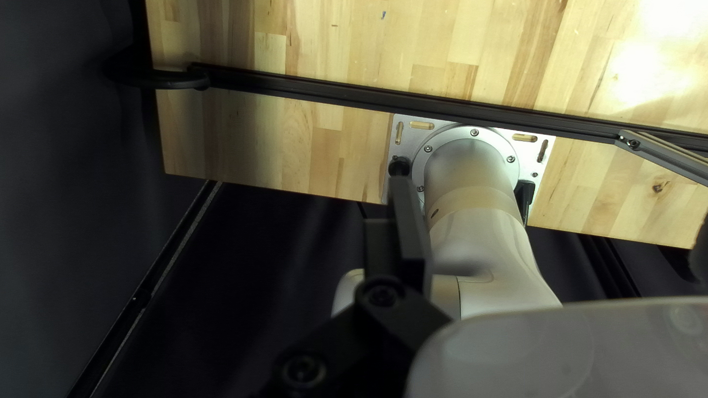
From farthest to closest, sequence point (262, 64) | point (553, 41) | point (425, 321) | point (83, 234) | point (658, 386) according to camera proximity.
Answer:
point (83, 234) > point (262, 64) > point (553, 41) > point (425, 321) > point (658, 386)

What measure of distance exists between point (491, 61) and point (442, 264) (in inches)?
9.95

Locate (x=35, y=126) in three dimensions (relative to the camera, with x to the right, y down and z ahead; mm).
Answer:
(-329, -75, 526)

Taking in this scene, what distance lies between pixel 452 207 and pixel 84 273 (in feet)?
1.552

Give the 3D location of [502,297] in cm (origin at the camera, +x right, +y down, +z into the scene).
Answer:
(10.4, 6.9, 35.9)

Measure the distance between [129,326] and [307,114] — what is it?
412 mm

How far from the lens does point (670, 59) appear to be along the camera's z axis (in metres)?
0.532

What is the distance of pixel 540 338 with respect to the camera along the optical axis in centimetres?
7.3

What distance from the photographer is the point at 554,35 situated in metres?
0.531

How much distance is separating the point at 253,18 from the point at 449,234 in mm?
315

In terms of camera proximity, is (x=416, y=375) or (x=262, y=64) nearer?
(x=416, y=375)

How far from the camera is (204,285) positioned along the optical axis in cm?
82.3

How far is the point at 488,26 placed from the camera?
20.98 inches

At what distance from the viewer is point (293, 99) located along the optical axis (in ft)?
1.963

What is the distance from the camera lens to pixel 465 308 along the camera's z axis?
0.355 metres

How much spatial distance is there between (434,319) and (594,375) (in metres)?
0.033

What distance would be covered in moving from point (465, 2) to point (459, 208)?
219mm

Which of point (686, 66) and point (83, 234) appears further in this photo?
point (83, 234)

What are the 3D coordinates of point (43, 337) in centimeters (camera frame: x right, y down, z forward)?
(-35.5, 15.8, 58.0)

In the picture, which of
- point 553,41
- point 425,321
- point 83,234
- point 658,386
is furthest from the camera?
point 83,234

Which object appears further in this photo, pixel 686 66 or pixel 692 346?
pixel 686 66

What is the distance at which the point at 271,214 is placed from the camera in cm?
95.2

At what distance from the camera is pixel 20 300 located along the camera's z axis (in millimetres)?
536
